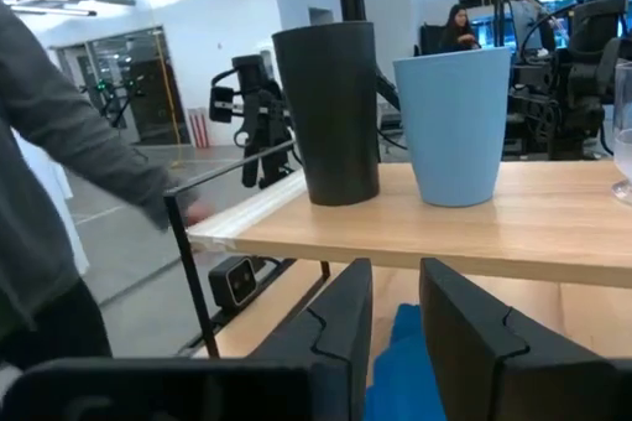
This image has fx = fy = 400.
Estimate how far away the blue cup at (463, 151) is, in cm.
26.6
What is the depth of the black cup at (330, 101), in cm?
28.2
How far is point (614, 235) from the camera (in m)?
0.216
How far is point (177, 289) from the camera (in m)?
2.080
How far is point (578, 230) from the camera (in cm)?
22.7
